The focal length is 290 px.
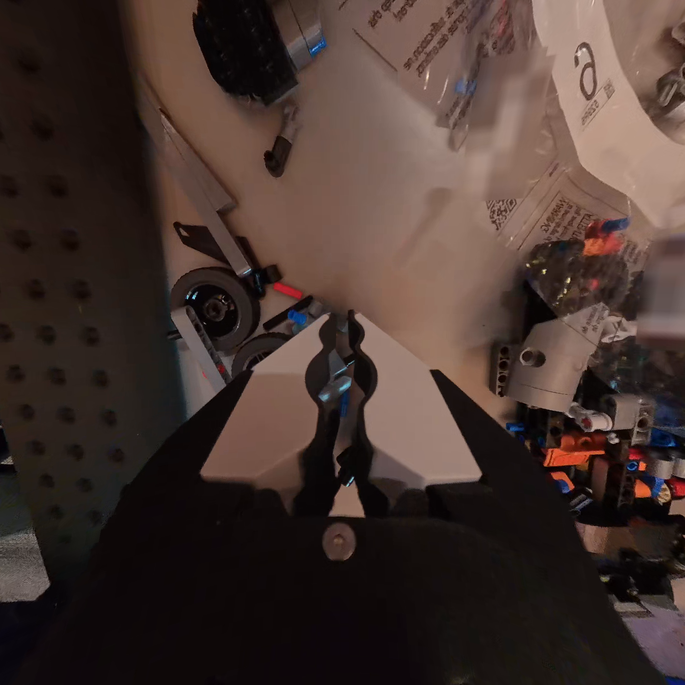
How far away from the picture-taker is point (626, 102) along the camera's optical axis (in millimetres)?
123

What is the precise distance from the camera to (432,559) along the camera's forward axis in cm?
4.7

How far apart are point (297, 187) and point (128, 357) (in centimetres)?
12.0

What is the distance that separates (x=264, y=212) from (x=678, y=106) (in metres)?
0.194

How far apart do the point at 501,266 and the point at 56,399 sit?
0.243 metres

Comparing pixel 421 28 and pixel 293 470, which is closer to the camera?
pixel 293 470

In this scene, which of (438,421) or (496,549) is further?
(438,421)

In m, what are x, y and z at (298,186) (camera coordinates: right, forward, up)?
(-0.022, 0.144, 0.078)

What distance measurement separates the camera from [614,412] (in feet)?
0.386

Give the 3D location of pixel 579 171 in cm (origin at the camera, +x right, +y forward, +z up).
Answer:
(10.1, 12.2, 7.3)

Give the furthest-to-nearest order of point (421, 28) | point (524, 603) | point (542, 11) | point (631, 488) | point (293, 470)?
point (631, 488), point (421, 28), point (542, 11), point (293, 470), point (524, 603)

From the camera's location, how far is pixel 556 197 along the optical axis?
0.121 m

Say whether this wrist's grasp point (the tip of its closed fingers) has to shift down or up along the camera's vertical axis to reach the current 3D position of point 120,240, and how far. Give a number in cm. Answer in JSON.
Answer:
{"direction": "up", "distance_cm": 3.2}

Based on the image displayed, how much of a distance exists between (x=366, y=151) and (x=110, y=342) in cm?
15.6

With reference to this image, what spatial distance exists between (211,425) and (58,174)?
0.450ft

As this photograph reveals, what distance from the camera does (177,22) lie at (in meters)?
0.128

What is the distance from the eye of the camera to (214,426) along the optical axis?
75 mm

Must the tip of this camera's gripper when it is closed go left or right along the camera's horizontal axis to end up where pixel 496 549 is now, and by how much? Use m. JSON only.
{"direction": "right", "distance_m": 0.026}

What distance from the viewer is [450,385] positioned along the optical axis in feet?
0.294

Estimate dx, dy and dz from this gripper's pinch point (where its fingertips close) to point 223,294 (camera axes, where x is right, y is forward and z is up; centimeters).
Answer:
(-6.2, -0.4, 1.0)

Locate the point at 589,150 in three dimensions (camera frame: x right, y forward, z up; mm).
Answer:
(105, 122, 81)

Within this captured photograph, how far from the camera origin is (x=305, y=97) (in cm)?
13.5

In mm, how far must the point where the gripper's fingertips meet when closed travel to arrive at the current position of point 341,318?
6

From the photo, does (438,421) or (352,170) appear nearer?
(438,421)

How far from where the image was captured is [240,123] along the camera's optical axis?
13.8 cm

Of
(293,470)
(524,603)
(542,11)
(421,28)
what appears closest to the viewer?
(524,603)

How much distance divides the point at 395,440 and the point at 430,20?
0.542 ft
